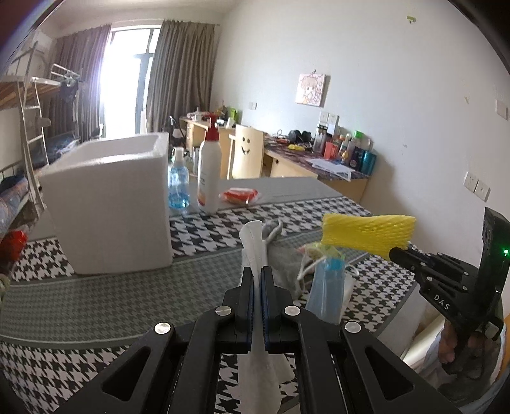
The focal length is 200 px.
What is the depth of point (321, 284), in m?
0.20
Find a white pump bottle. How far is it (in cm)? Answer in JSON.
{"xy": [209, 172], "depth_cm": 35.6}
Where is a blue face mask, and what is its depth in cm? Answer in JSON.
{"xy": [328, 290], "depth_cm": 19.9}
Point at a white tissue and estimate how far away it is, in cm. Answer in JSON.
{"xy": [255, 245], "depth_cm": 12.9}
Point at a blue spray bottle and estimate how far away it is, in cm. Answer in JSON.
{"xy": [178, 188], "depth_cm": 37.9}
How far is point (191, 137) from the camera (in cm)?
241.6
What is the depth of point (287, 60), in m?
1.44
